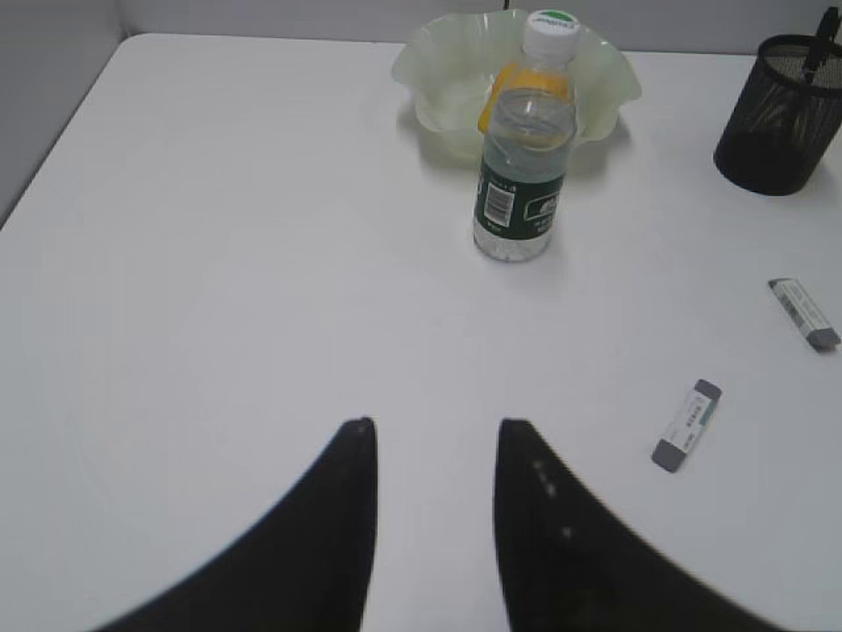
Is the bottle @ <530, 132> on the gripper's right or left side?
=> Right.
Give the depth of the bottle @ <530, 132> relative to the camera. (Unit: centimeters)
=> 39.9 centimeters.
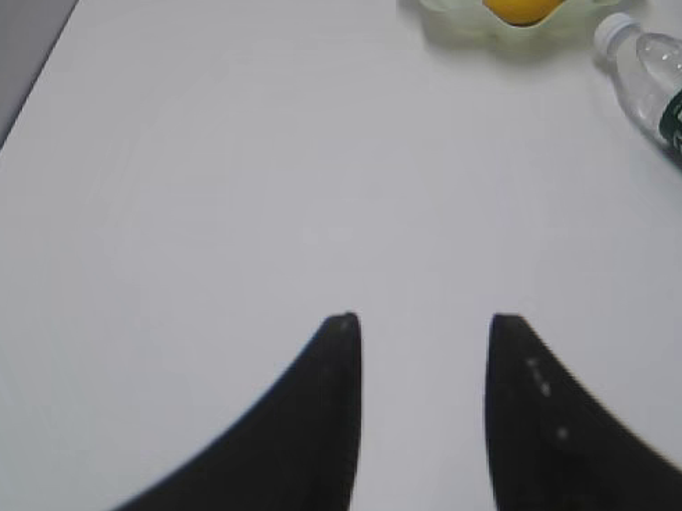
Is the bottle @ <677, 90> on the gripper's right or left side?
=> Right.
Give the depth of the bottle @ <677, 90> relative to the camera. (Unit: centimeters)
=> 44.2 centimeters.
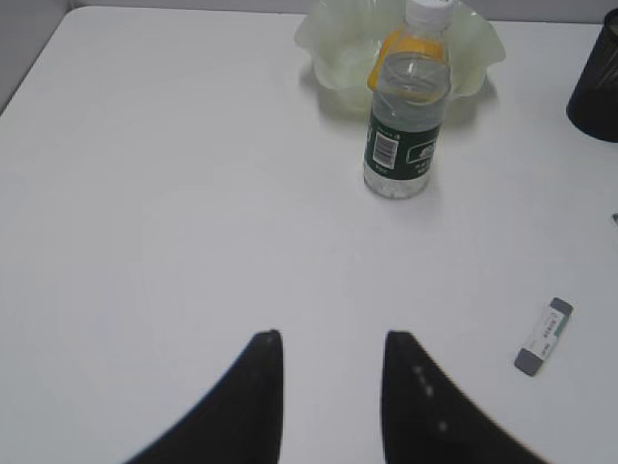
Is the bottle @ <412, 89> on the gripper's right or left side?
=> Right.
Give the depth of the bottle @ <412, 89> relative to the camera. (Unit: centimeters)
=> 39.9 centimeters.
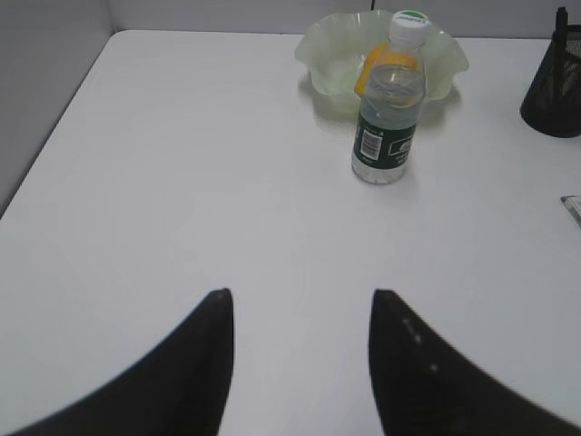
Is the bottle @ <392, 99> on the gripper's right or left side?
=> Right.
Give the depth of the bottle @ <392, 99> relative to the camera. (Unit: centimeters)
=> 40.3 centimeters.
